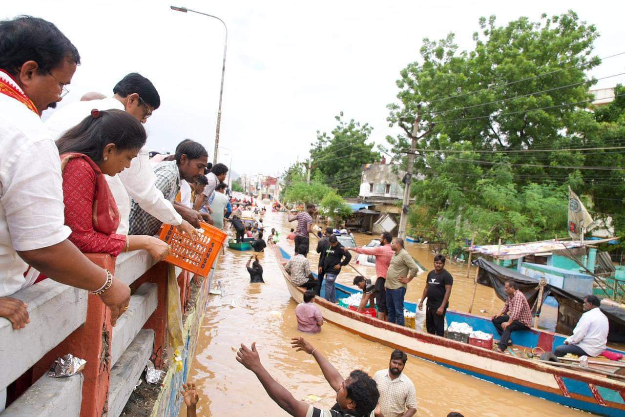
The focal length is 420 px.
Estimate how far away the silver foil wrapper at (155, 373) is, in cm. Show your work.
Endpoints: (146, 364), (163, 377)
Actual size ≈ 15.0 cm
Size in the image = √((163 − 146)² + (377 − 364)²) = 21 px
Depth = focal length × actual size / size in the image = 420 × 15.0 / 21 = 300.0 cm
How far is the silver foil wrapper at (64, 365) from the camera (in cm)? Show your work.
Endpoints: (47, 373), (86, 361)
Actual size ≈ 14.7 cm
Size in the image = √((86 − 47)² + (373 − 361)²) = 41 px
Depth = focal length × actual size / size in the image = 420 × 14.7 / 41 = 150.6 cm
